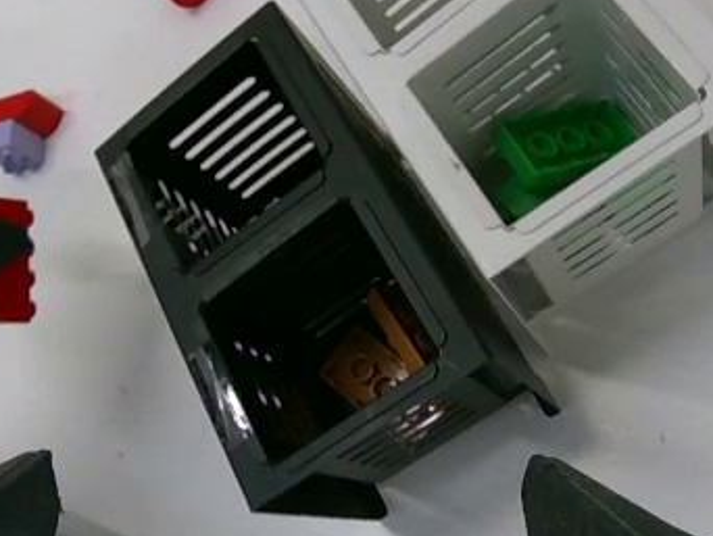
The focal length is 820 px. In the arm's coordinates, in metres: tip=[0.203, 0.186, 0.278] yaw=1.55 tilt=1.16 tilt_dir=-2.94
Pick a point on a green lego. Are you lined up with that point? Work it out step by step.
Green lego: at (553, 147)
Going straight down, the gripper lands at: (571, 533)
Error right in the picture ≈ 0.016 m (measured in the arm's xy plane; from this camera angle, the point appears left of the landing spot)
Error up in the picture ≈ 0.159 m
Picture right, in the arm's axes = (cos(yaw), sin(yaw)) = (cos(1.55), sin(1.55)) = (0.021, 1.000)
Picture up, in the arm's axes = (-sin(yaw), cos(yaw)) = (-1.000, 0.021)
Move = error right × picture right + error up × picture up = 0.016 × (0.021, 1.000) + 0.159 × (-1.000, 0.021) = (-0.159, 0.019) m
Target = tip + move = (0.203, 0.186) + (-0.159, 0.019) = (0.044, 0.205) m
Distance to move = √((-0.159)² + 0.019²) = 0.160 m
Lined up (within 0.02 m)? 0.160 ≥ 0.02, so no
